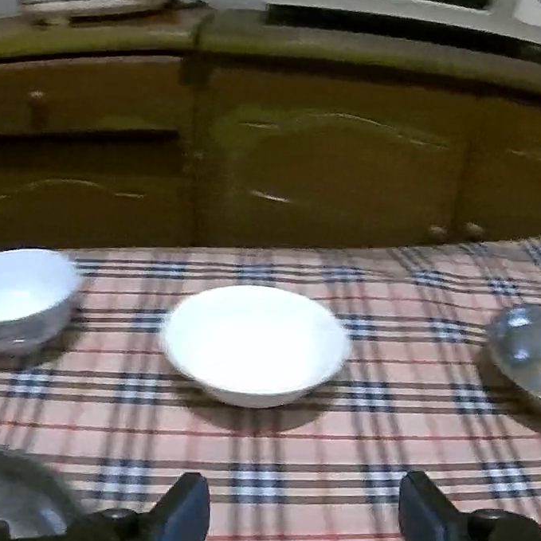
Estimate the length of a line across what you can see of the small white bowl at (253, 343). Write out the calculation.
Actual size ≈ 15.5 cm
Opposite edges: (160, 343), (348, 350)
Apparent size = sqrt((348 - 160)^2 + (350 - 343)^2) = 188 px
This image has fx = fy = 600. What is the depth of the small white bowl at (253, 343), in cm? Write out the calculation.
Depth = focal length * actual size / apparent size = 600 * 15.5 / 188 = 49.5 cm
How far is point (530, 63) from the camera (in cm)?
75.0
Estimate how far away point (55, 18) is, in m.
0.782
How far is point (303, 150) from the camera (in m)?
0.791
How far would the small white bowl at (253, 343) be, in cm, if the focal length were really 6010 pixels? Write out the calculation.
Depth = focal length * actual size / apparent size = 6010 * 15.5 / 188 = 495.5 cm
